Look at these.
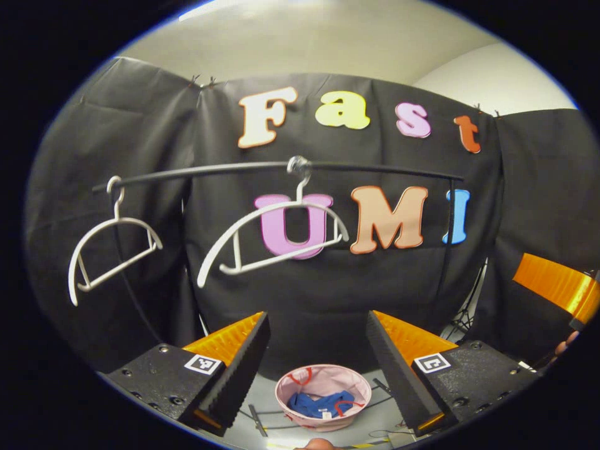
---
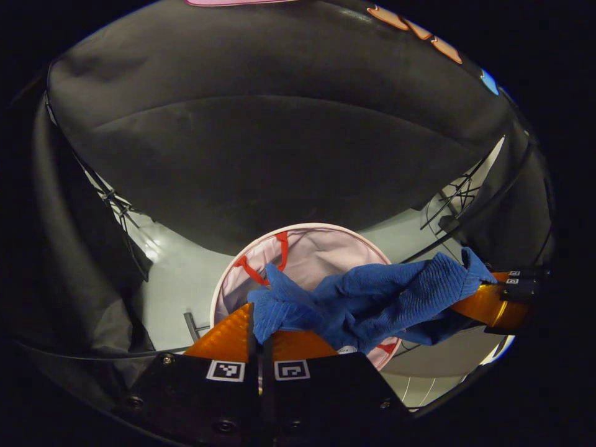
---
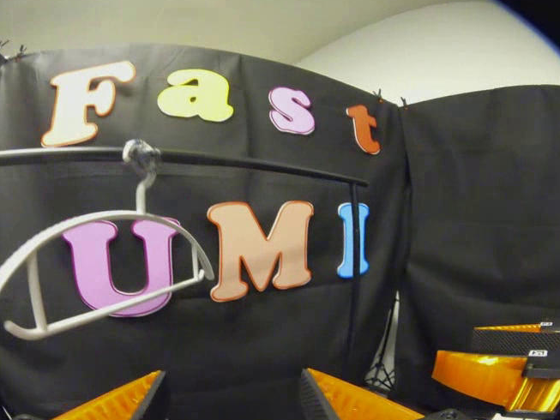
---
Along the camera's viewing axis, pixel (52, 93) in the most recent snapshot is 54 cm out.
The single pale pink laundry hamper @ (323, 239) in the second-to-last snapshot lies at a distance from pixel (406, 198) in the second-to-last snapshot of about 40 cm.
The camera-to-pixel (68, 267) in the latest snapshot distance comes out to 49 cm.
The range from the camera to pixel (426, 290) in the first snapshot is 68 cm.
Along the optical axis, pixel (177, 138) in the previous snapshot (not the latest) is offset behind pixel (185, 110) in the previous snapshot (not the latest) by 4 cm.
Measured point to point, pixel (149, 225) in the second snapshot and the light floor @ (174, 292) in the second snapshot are 42 cm apart.
